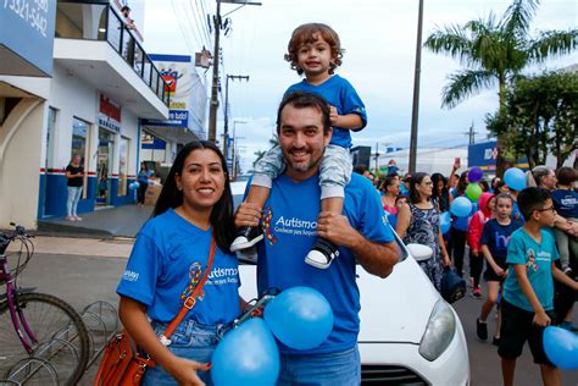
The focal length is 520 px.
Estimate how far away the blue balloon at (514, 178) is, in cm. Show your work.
Endpoints: (515, 167), (515, 191)
Real size ≈ 32.0 cm
Size in pixels = 191 - 167 = 24 px
Depth = focal length · real size / size in pixels = 520 · 32.0 / 24 = 693.3 cm
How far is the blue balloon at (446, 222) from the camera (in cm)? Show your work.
Endpoints: (445, 211), (445, 234)
Real size ≈ 35.1 cm
Size in pixels = 234 - 211 = 23 px
Depth = focal length · real size / size in pixels = 520 · 35.1 / 23 = 793.6 cm
